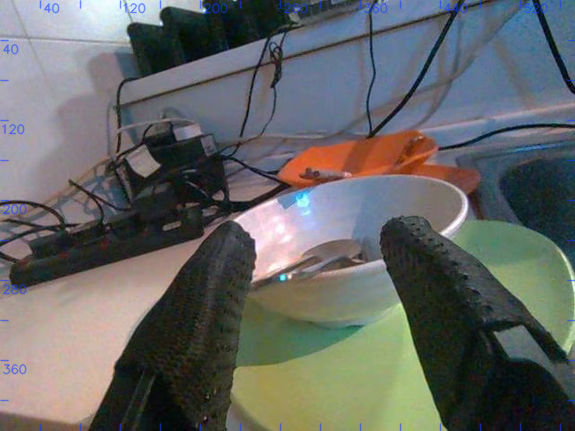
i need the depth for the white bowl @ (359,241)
Approx. 0.279m.

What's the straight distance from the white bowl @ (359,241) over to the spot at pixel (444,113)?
Approx. 0.399m.

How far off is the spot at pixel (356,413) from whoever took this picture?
Approx. 0.169m.

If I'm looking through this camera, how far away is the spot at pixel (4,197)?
Approx. 0.553m.

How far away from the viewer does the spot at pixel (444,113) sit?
Approx. 0.573m.

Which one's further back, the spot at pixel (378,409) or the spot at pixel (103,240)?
The spot at pixel (103,240).

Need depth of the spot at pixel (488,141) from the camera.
Approx. 0.550m.

